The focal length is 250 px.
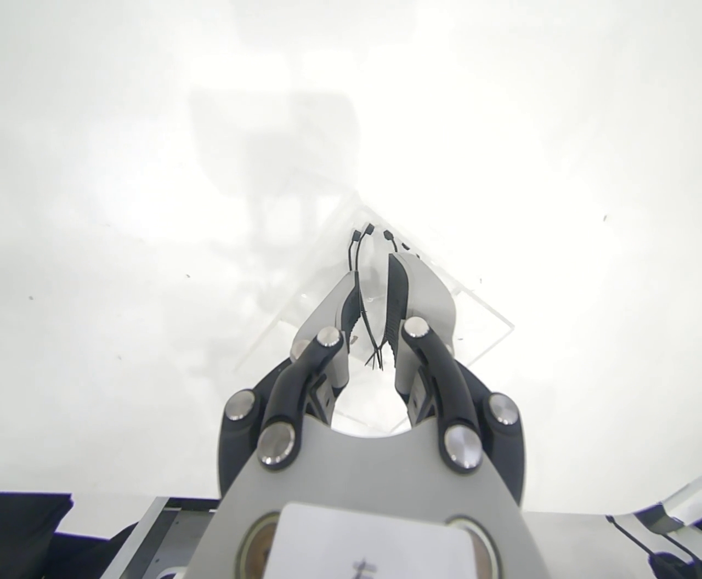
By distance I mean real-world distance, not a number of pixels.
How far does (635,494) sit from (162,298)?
0.59 m

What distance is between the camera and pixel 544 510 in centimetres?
31.8

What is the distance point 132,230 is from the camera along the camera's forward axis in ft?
0.38

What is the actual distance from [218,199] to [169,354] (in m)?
0.10

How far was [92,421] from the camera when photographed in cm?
16.6

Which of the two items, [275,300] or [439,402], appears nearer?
[439,402]

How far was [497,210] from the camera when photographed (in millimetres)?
132

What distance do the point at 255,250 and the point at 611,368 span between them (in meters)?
0.28

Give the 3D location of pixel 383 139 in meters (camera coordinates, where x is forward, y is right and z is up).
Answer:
(0.112, 0.005, 0.060)

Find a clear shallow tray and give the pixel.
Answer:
(482, 329)

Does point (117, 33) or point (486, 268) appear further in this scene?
point (486, 268)

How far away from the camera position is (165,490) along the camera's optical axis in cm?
20.9

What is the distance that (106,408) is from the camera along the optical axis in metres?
0.16

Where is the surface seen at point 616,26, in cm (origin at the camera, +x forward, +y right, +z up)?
(10.2, 10.3, 10.3)

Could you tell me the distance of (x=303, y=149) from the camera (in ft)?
0.36

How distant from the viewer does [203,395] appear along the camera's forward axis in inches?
6.57

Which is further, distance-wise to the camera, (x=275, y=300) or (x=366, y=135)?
(x=275, y=300)

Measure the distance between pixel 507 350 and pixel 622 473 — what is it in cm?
29.9
